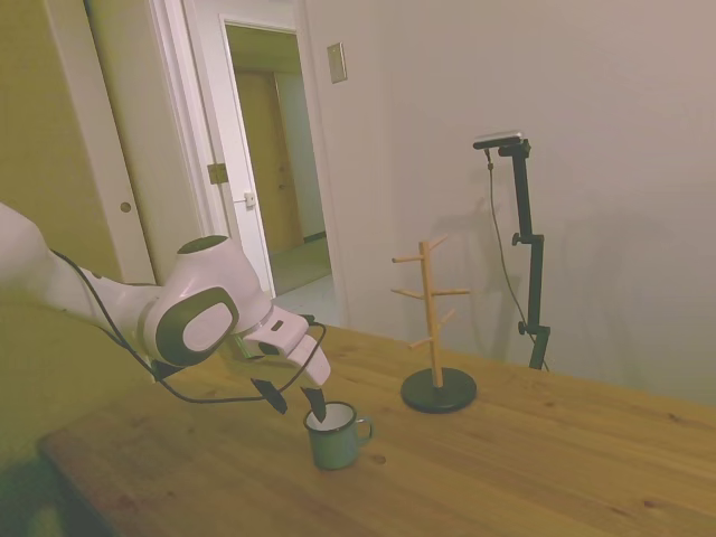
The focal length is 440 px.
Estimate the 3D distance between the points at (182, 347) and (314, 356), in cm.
18.7
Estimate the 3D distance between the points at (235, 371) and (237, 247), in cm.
24.9
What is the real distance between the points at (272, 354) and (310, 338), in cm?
5.9
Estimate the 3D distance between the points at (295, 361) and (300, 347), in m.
0.022
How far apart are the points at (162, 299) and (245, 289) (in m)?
0.105
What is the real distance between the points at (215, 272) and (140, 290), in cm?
12.3
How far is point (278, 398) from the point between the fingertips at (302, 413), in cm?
5.0
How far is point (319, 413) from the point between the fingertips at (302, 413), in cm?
5.5
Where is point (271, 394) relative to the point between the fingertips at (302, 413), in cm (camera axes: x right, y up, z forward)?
-5.3, 3.5, -0.6
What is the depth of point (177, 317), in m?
0.527
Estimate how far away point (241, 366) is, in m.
0.720
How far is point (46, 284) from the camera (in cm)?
49.6
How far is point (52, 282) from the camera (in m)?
0.507
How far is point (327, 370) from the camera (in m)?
0.654
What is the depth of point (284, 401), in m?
0.777
